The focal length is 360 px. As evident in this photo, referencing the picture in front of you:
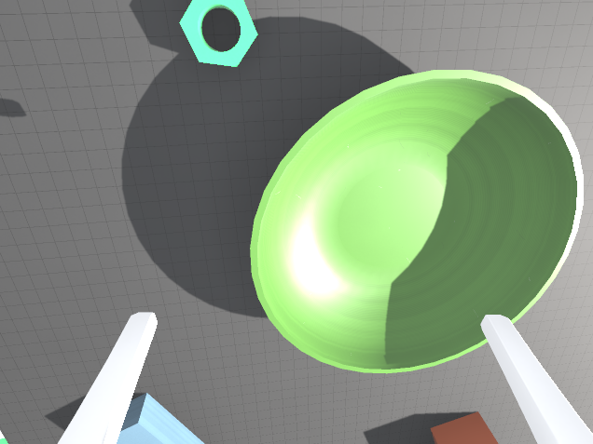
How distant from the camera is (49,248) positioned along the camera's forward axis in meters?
0.18

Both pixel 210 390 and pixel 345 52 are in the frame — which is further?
pixel 210 390

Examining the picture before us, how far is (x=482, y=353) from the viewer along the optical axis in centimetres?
25.8

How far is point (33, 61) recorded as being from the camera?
0.489 ft

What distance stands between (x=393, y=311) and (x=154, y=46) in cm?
18.3

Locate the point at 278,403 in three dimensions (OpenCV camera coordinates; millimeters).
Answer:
(-13, 128, 256)

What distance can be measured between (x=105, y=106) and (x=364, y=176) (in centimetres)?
12.4

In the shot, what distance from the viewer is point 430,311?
0.21 meters

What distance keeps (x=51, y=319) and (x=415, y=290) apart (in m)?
0.21

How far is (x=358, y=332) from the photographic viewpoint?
0.679 ft

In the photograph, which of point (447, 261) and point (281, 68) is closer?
point (281, 68)

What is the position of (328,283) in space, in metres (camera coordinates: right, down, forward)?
(0.018, 0.035, 0.205)

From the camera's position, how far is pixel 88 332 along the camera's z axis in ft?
0.69

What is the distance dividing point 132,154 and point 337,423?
23.7 cm

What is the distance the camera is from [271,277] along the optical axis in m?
0.18

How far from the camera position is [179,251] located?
0.639 ft

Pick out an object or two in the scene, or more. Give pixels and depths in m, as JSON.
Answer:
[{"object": "bowl", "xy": [416, 221], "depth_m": 0.199}, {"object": "nut", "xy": [195, 30], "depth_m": 0.139}]

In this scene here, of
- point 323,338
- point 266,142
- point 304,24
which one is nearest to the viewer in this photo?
point 304,24
